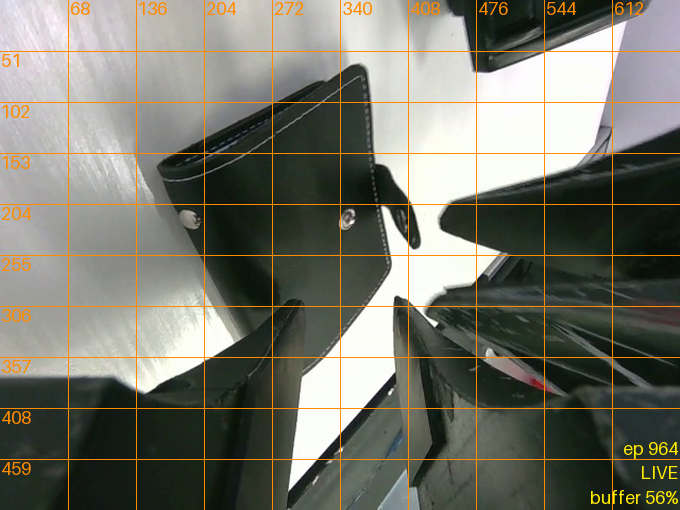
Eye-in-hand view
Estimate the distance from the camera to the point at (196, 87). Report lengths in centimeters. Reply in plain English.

The scene depth at the point at (196, 87) is 11.7 cm.

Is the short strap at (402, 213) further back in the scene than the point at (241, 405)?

Yes

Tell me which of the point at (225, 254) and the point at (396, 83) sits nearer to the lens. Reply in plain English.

Between the point at (225, 254) and the point at (396, 83), the one more in the foreground is the point at (225, 254).

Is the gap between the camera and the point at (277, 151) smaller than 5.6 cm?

No

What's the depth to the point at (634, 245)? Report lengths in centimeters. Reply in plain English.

The distance from the camera to the point at (634, 245) is 13.9 cm.

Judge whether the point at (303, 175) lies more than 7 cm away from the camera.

Yes

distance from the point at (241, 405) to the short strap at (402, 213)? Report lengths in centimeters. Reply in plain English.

A string stretched from the point at (241, 405) to the short strap at (402, 213) would measure 11.2 cm.

